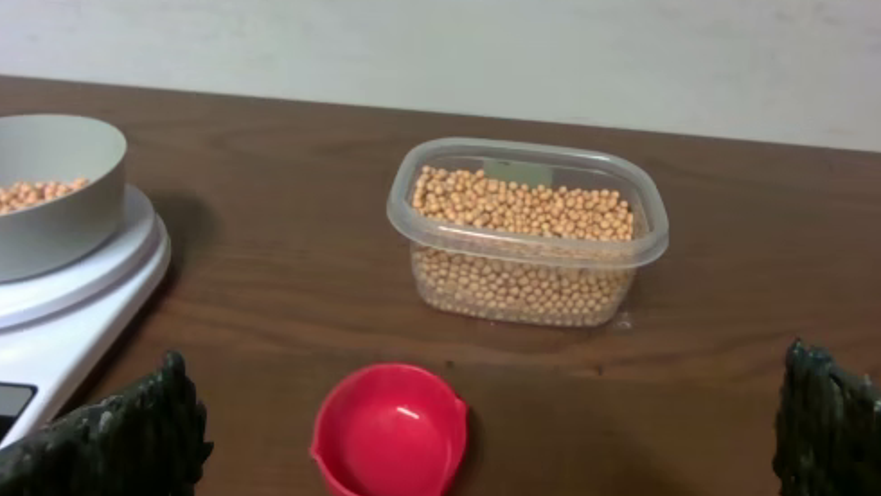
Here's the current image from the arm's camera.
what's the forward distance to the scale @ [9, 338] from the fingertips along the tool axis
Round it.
6 inches

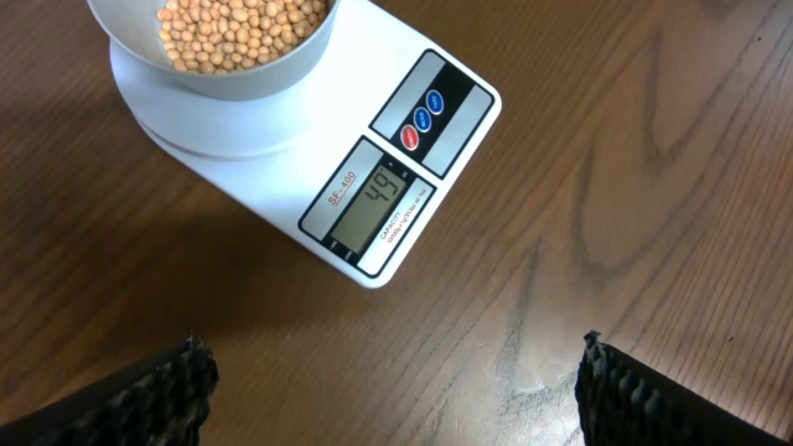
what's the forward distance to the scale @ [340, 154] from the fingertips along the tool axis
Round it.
6 inches

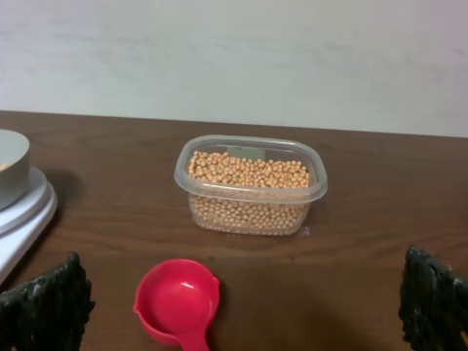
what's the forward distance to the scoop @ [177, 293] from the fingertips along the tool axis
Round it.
5 inches

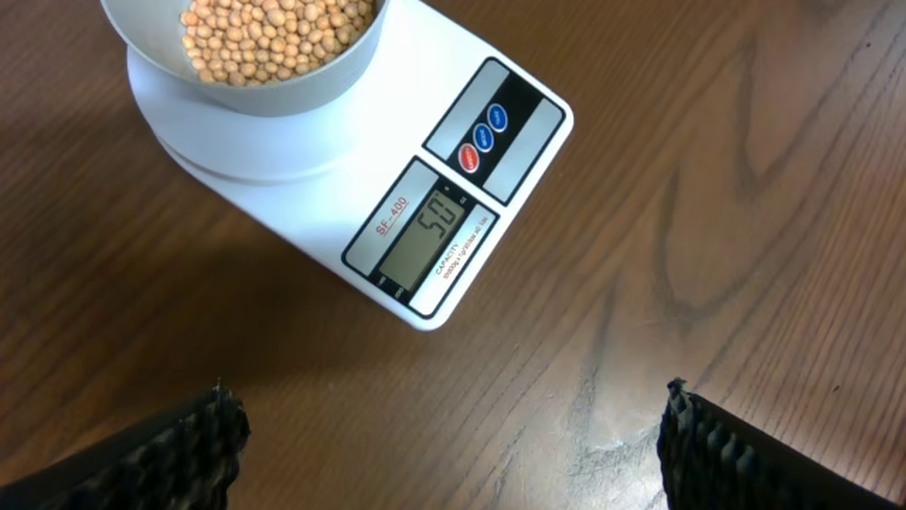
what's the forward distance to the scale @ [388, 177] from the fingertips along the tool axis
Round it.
6 inches

